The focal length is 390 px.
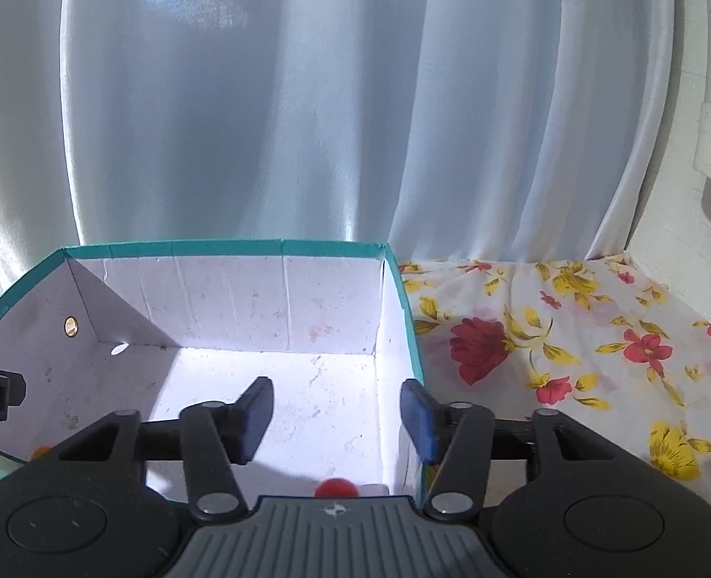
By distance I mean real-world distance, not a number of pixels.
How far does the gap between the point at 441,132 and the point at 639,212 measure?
360 millimetres

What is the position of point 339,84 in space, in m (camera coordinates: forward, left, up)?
(0.338, 0.013, 0.191)

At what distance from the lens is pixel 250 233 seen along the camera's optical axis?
416 millimetres

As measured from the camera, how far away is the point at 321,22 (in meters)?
0.301

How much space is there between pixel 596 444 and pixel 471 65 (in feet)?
1.234

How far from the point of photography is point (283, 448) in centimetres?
25.7

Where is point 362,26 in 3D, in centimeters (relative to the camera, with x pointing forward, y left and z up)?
(30.5, -0.9, 23.8)

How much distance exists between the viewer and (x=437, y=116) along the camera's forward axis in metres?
0.370

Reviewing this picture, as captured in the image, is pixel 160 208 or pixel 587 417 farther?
pixel 160 208

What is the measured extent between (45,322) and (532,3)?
0.550 m

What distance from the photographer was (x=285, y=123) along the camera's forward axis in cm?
35.5

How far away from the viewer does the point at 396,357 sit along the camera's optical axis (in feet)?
0.789

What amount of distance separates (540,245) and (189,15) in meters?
0.484

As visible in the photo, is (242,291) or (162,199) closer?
(242,291)

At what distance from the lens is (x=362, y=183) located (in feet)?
1.312

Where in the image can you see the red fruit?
(337, 489)

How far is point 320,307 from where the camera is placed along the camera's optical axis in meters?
0.316

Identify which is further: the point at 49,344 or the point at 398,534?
the point at 49,344
